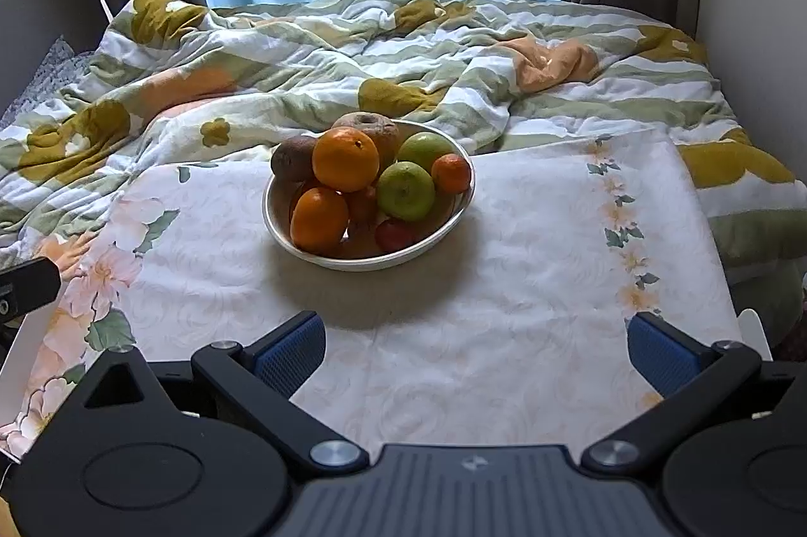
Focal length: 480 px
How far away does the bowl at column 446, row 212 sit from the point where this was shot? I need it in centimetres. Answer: It's about 41.2cm away.
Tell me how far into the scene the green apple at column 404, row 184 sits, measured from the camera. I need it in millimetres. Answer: About 391mm from the camera.
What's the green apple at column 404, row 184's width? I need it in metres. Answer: Maybe 0.051m.
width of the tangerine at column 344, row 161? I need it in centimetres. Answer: About 5.7cm, judging by the image.
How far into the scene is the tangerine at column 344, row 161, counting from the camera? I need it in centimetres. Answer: About 37.6cm from the camera.
